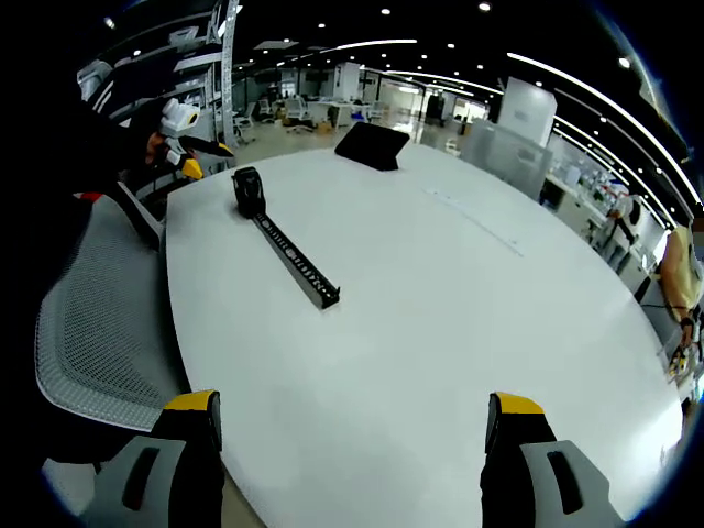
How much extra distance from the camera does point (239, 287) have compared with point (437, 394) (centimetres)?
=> 7.3 cm
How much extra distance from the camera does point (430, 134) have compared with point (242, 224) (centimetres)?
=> 374.3 cm
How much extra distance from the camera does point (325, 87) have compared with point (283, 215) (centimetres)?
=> 376.6 cm
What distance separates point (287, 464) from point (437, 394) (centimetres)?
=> 15.8 cm
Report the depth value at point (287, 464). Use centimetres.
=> 14.7 cm
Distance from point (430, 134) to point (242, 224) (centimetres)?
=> 513.8 cm
